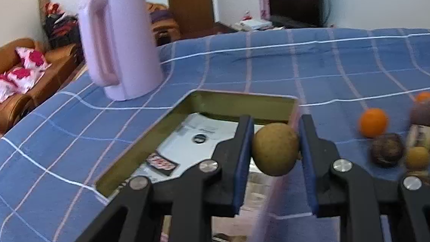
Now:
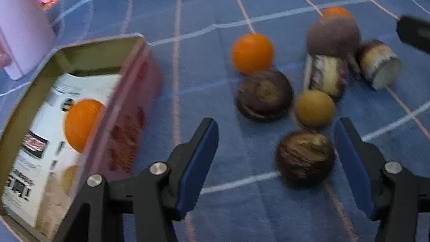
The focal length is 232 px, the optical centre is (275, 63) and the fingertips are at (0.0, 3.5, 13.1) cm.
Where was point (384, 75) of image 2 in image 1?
out of view
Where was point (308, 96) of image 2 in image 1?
[417, 150]
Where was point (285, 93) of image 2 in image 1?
[400, 148]
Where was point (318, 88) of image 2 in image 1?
[422, 145]
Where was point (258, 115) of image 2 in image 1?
[386, 161]
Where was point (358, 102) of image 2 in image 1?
out of view
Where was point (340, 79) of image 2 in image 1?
out of view
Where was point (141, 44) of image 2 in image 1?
[299, 105]
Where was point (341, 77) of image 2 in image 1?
out of view
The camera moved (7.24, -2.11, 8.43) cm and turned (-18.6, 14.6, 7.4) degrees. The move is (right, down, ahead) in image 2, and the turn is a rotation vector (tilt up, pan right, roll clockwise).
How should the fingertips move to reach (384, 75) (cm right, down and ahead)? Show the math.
Same point in image 1: out of view, so can't triangulate
Depth ≈ 17.8 cm
Right of the camera ≈ 9.1 cm
Down from the camera ≈ 1.0 cm
From the fingertips = (right, down, depth) - fingertips = (9.1, 1.0, 17.8) - (0.0, 3.5, 13.1) = (9.1, -2.5, 4.7) cm
Between the fingers? no
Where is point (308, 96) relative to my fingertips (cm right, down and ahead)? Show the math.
Same point in image 1: (417, 150)
Lens distortion: too large to triangulate
Depth ≈ 15.8 cm
Right of the camera = (x - centre x) * depth / focal length = (308 - 275) * 15.8 / 232 = 2.2 cm
Down from the camera = (y - centre y) * depth / focal length = (96 - 63) * 15.8 / 232 = 2.2 cm
From the fingertips = (right, down, depth) - fingertips = (2.2, 2.2, 15.8) - (0.0, 3.5, 13.1) = (2.2, -1.3, 2.7) cm
Between the fingers? no
